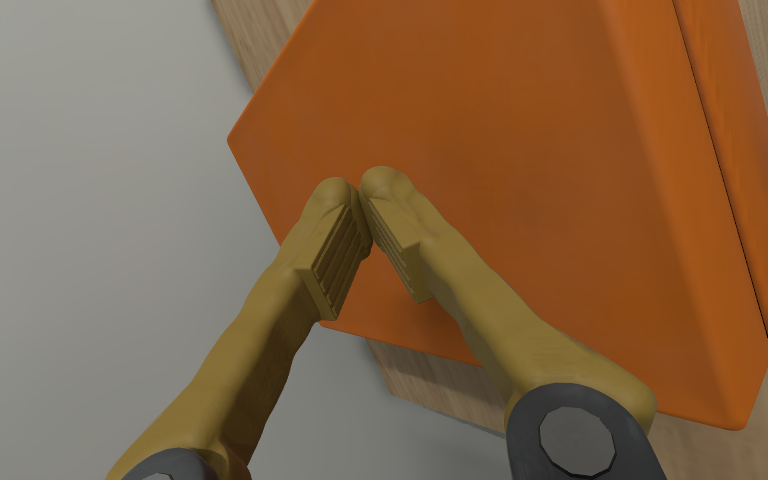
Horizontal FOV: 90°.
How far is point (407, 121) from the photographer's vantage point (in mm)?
165

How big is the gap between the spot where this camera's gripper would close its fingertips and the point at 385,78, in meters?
0.063

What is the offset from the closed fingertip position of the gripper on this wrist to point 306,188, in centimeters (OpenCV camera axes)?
(-4.8, -2.4, 13.3)

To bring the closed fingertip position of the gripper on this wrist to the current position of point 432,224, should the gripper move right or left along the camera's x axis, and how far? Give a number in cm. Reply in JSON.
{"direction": "right", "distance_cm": 1.9}

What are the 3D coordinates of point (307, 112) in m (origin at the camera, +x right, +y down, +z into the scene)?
(-0.044, -0.073, 0.223)

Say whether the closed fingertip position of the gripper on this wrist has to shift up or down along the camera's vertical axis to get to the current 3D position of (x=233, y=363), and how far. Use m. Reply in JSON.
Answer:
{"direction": "down", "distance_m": 0.038}

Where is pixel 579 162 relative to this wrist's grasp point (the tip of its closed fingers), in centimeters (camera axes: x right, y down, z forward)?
(6.6, -1.2, -1.8)

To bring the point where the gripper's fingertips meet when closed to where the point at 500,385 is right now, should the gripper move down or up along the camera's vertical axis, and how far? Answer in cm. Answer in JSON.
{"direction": "down", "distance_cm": 4.0}

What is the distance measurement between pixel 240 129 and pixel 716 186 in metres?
0.300

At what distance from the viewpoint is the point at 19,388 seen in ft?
1.146

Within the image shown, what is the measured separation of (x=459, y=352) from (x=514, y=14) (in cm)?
16.4

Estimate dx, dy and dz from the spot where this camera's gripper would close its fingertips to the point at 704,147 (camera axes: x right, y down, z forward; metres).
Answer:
(0.102, -0.016, -0.020)

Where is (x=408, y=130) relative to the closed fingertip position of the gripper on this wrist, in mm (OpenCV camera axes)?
(17, -35, 32)

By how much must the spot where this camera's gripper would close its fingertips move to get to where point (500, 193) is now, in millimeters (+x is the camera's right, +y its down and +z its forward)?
(50, -6, 9)

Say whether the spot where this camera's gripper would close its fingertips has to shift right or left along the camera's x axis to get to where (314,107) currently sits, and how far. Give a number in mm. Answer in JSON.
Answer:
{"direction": "left", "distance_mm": 32}

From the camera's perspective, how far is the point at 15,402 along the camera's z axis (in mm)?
347

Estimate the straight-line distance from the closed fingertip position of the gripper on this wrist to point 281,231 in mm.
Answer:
228

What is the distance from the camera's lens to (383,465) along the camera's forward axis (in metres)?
0.594

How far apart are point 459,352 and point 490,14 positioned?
16.3 centimetres

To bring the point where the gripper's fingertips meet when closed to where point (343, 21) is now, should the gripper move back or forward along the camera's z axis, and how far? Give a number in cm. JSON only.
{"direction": "forward", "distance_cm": 3.2}
